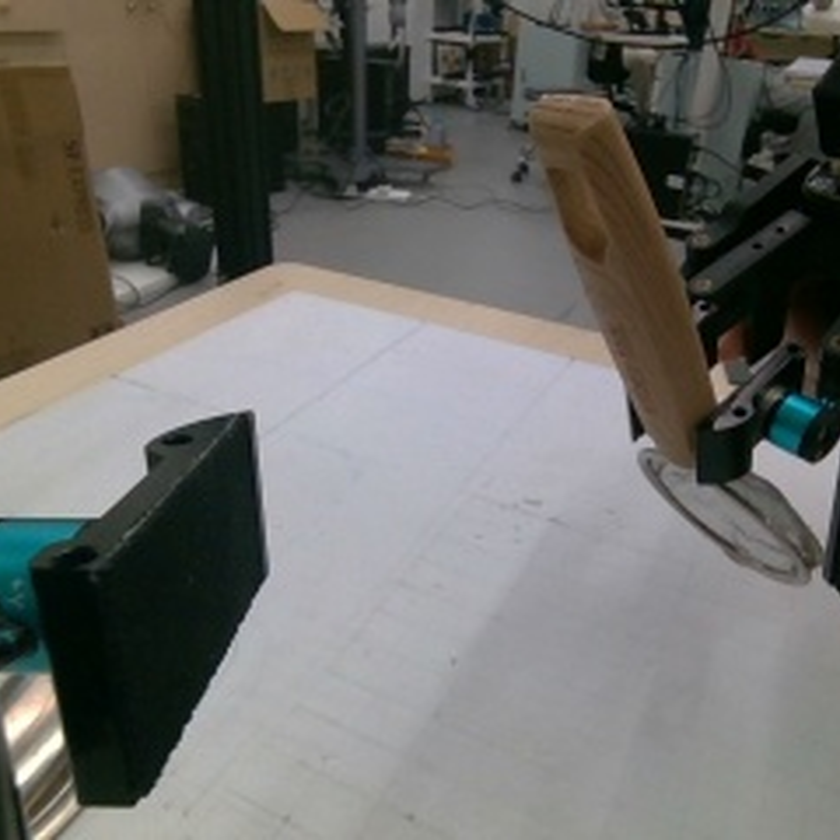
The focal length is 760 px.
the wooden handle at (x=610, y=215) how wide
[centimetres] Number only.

1.9

